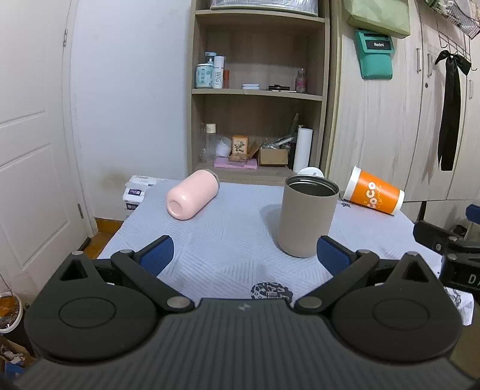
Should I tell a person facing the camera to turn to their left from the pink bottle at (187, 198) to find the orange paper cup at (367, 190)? yes
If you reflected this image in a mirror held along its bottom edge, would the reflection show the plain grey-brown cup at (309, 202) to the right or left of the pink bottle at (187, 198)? right
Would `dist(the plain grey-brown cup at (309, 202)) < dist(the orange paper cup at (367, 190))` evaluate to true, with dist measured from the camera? yes
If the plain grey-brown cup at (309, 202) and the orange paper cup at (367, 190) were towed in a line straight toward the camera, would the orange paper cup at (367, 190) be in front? no
